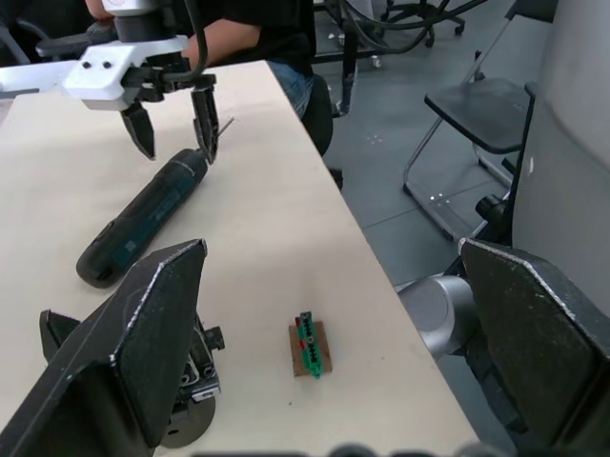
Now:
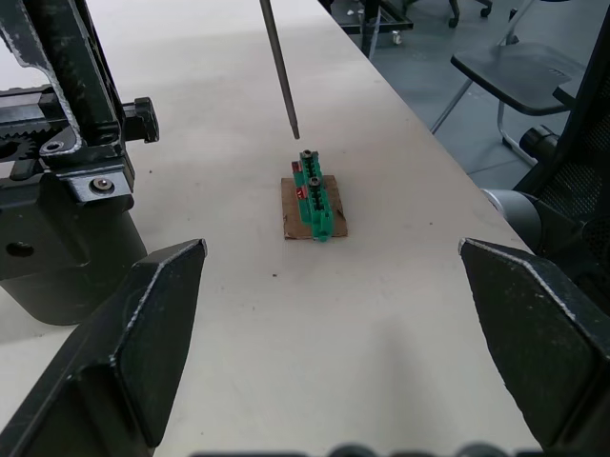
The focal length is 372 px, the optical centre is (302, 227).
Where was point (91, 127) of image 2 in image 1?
[200, 367]
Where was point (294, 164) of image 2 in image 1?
[297, 319]
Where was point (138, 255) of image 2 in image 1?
[212, 402]
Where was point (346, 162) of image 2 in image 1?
[330, 307]
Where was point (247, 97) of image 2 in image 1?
[258, 245]
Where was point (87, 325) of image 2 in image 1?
on the gripper
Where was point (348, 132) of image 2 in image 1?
[330, 278]
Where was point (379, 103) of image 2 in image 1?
[351, 246]
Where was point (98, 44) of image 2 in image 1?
[203, 333]
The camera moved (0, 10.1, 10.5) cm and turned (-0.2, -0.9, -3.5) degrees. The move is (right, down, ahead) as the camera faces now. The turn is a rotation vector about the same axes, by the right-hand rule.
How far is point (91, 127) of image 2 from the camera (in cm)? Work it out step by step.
In image 1: (200, 367)
Lens distortion: small
Without the rotation = (200, 367) rotated by (0.2, 0.9, 3.5) degrees = (198, 359)
Parallax in y = 359 − 127 = 232 px
Pixels from centre = 359 − 227 = 132 px
Depth = (focal length × move down − pixels from centre × move ahead) ÷ parallax = (372 × 10.1 − 132 × 10.5) ÷ 232 = (3757.2 − 1386) ÷ 232 = 2371.2 ÷ 232 = 10.2 cm
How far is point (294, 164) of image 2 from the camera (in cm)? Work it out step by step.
In image 1: (297, 319)
Lens distortion: small
Without the rotation = (297, 319) rotated by (0.2, 0.9, 3.5) degrees = (297, 317)
Parallax in y = 317 − 164 = 153 px
Pixels from centre = 317 − 227 = 90 px
Depth = (focal length × move down − pixels from centre × move ahead) ÷ parallax = (372 × 10.1 − 90 × 10.5) ÷ 153 = (3757.2 − 945) ÷ 153 = 2812.2 ÷ 153 = 18.4 cm
